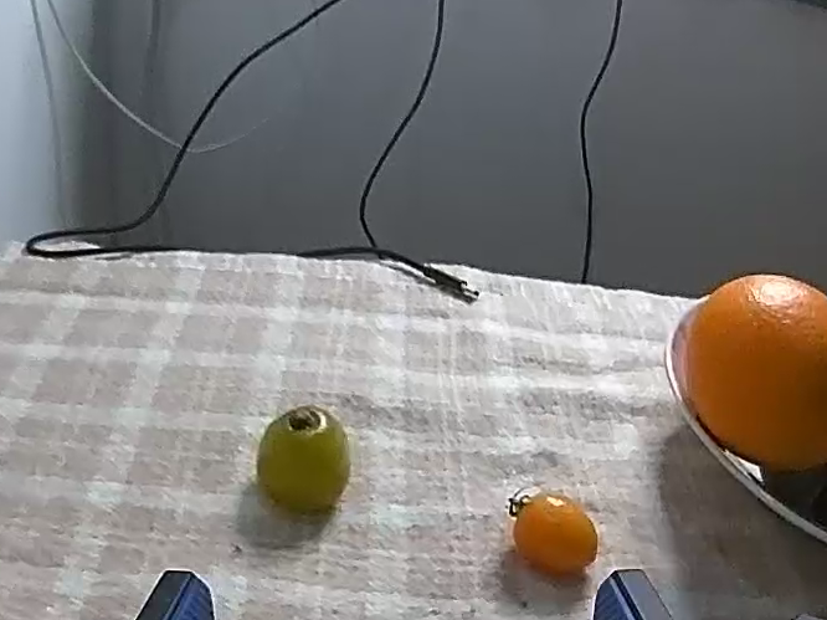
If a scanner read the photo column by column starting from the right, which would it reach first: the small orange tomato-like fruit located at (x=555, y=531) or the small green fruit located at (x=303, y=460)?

The small orange tomato-like fruit

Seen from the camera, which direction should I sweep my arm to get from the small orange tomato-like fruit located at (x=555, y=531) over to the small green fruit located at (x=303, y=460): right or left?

Left

